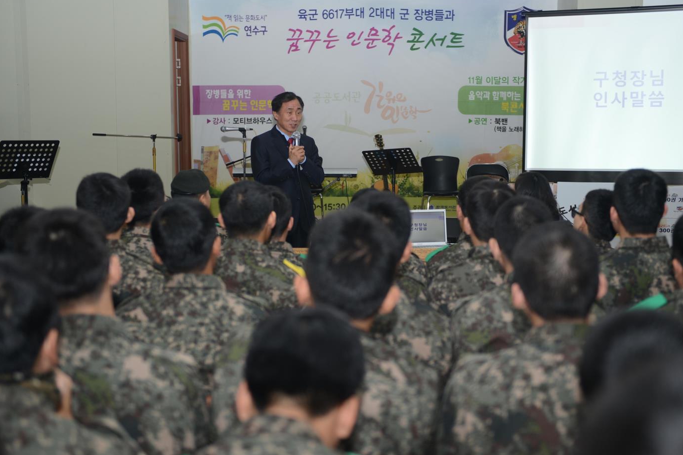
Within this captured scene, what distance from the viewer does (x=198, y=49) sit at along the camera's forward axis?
753 cm

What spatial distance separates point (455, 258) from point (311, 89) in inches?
189

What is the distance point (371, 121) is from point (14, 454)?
22.1ft

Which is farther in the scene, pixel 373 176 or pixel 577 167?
pixel 373 176

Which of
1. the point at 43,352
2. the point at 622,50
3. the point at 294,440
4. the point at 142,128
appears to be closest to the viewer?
the point at 294,440

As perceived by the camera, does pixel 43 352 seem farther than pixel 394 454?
No

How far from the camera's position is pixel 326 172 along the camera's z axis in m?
7.53

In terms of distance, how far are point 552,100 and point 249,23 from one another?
12.0ft

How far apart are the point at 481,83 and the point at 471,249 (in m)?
4.94

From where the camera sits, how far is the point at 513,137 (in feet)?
24.5

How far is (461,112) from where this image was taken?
24.5 feet

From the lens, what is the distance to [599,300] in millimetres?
2664

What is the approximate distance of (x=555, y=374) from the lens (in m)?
1.36

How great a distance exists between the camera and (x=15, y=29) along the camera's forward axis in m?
6.94

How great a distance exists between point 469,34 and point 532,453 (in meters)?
6.62

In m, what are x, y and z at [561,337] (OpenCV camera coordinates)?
(0.47, 0.23, 1.46)

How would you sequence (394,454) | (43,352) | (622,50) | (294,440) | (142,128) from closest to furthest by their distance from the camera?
(294,440), (43,352), (394,454), (622,50), (142,128)

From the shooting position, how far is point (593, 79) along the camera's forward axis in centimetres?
500

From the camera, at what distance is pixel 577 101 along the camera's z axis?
5.05 meters

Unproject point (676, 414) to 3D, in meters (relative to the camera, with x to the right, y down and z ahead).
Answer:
(0.27, 0.15, 0.55)

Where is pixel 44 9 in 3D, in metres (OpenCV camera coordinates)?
(-2.94, -2.16, 6.96)

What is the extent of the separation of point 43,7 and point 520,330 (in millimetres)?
6524
